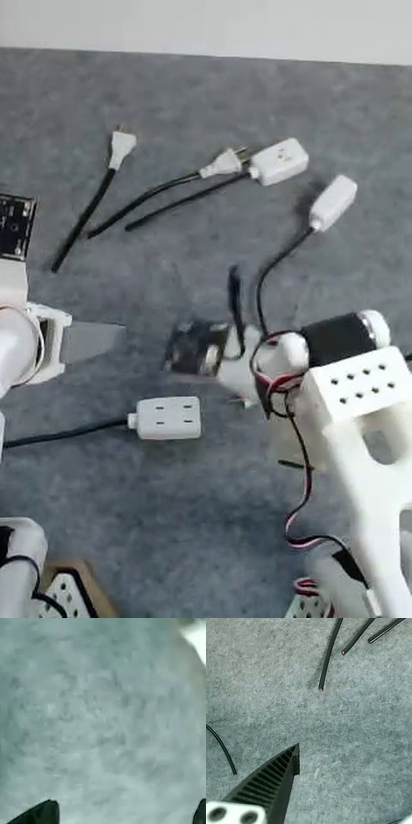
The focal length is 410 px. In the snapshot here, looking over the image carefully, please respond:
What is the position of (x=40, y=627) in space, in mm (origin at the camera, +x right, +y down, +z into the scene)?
(-22, -33, 149)

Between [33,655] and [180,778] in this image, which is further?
[180,778]

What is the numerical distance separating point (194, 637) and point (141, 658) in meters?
0.020

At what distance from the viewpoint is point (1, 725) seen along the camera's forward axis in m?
0.165

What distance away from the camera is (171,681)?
0.510ft

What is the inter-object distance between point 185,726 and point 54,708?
52mm

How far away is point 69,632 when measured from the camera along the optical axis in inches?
5.87

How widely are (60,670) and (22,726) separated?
0.094ft

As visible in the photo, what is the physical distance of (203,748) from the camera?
167mm

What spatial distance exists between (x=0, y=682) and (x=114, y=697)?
44 millimetres

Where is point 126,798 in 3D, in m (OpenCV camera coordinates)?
(0.010, 0.034, 0.178)

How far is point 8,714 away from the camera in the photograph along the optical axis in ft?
0.536

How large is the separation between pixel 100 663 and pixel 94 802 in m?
0.063

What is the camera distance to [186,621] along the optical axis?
0.146 metres

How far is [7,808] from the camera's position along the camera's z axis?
18.2 cm

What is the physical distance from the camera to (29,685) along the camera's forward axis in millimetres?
158

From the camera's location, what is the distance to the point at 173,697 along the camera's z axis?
158mm

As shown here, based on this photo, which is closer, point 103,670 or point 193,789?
point 103,670

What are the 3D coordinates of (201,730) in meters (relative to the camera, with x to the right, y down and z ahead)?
(0.039, 0.004, 0.163)

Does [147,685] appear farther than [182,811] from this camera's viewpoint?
No
